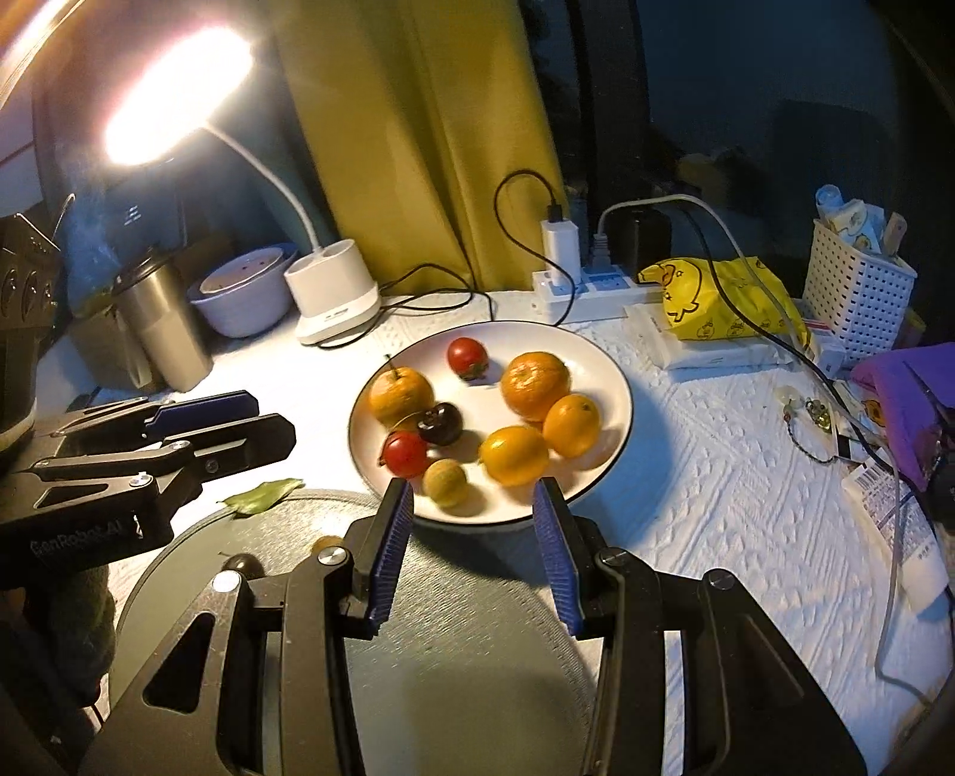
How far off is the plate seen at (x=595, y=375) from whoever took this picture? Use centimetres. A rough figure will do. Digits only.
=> 24
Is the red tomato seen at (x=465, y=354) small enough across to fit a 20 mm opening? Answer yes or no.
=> No.
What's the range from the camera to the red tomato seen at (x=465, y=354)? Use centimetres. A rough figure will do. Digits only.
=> 27
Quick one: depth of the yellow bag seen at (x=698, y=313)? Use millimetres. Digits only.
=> 234
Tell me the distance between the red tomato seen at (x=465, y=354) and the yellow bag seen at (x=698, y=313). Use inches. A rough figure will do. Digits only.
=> 7
